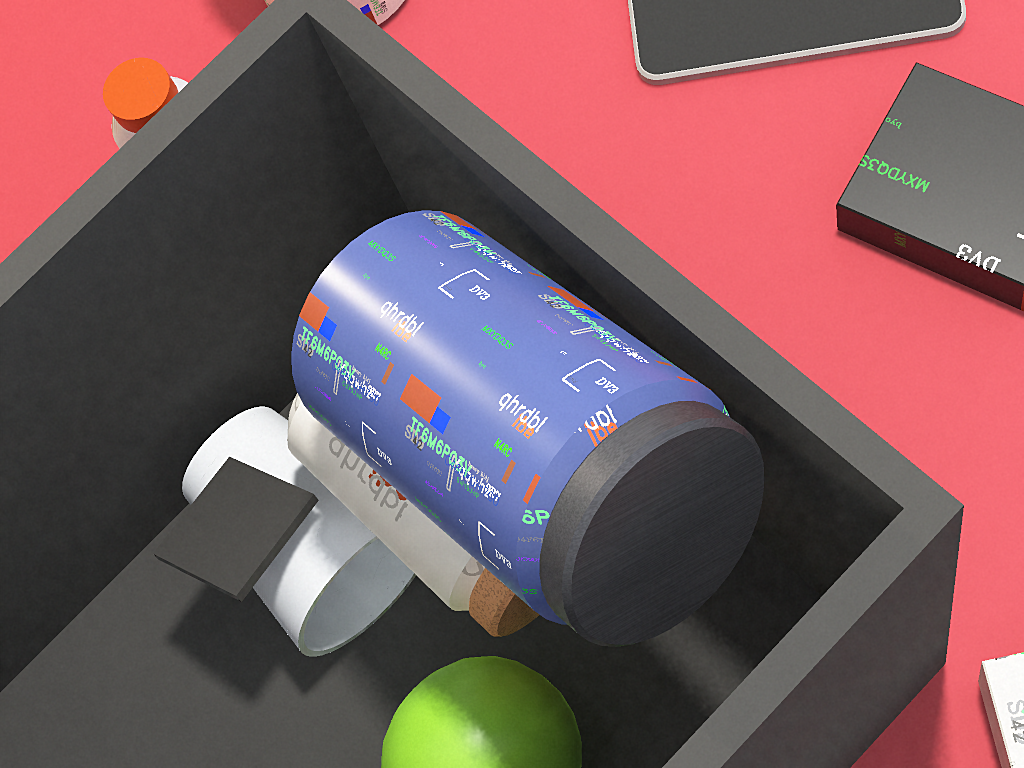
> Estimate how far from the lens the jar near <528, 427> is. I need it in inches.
approximately 24.0 in
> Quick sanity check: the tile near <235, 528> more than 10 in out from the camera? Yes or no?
yes
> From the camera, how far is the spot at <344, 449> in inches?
approximately 29.8 in
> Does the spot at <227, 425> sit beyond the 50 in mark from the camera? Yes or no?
no
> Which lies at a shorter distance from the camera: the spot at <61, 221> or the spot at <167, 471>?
the spot at <61, 221>
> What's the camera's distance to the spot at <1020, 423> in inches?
approximately 33.4 in
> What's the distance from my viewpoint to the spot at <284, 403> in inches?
approximately 35.5 in
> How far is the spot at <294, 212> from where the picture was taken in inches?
approximately 31.5 in
